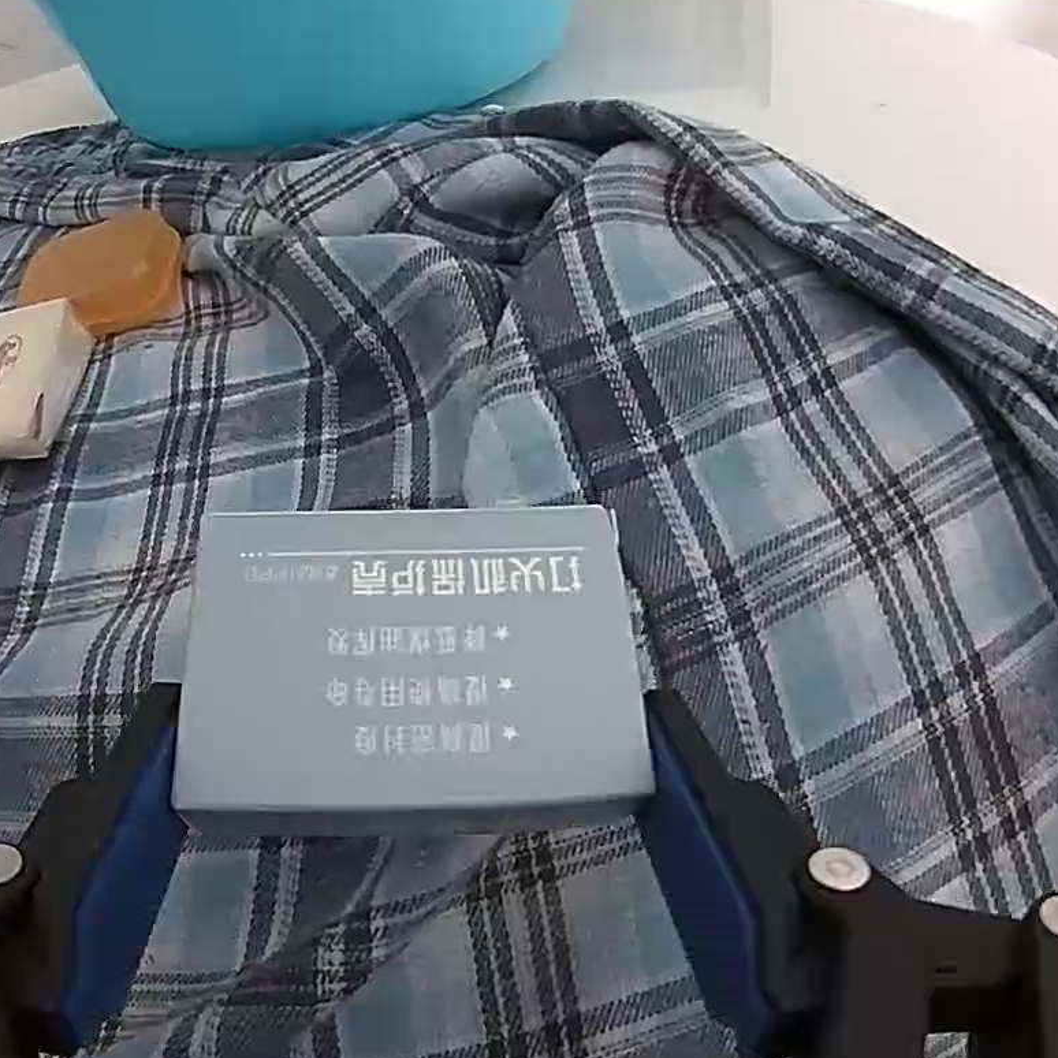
Let's figure out how wide the blue-grey box is.

Approximately 61 millimetres

From the camera, how far is the blue-grey box?

Approximately 109 millimetres

